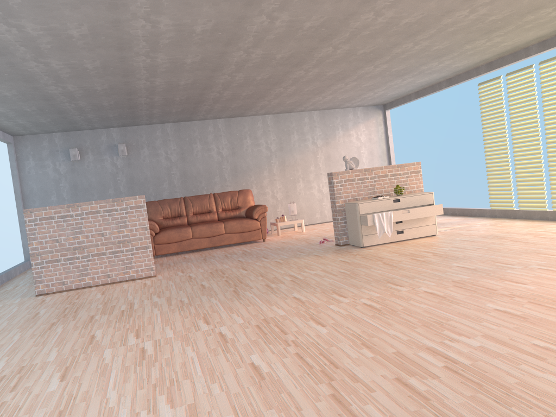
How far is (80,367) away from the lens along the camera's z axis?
119 inches

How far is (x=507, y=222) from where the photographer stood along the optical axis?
23.4 feet

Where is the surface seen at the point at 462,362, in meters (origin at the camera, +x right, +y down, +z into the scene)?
(0.91, 0.77, 2.39)

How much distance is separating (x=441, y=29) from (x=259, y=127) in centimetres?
534

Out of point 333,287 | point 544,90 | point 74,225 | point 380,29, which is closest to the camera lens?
point 333,287

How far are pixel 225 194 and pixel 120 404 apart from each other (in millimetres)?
6824

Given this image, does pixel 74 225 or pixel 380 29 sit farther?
pixel 74 225

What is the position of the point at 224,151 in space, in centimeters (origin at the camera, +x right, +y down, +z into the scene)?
(-111, -119, 1003)

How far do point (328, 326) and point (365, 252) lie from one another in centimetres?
295

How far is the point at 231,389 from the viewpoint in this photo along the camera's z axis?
2417 millimetres

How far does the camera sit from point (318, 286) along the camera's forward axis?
4.45m

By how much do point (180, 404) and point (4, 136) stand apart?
7817 millimetres

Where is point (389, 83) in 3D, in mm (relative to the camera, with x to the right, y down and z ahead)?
(1913, -2156, 8295)

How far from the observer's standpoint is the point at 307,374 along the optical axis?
8.12ft

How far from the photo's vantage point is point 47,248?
19.1 ft

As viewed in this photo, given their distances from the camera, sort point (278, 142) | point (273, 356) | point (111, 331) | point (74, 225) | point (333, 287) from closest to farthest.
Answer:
point (273, 356) → point (111, 331) → point (333, 287) → point (74, 225) → point (278, 142)

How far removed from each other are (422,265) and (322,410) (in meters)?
3.06

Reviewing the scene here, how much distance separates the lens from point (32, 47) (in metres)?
4.31

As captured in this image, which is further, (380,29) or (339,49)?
(339,49)

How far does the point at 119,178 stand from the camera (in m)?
9.50

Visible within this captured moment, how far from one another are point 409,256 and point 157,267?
11.7ft

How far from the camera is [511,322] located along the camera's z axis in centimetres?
287
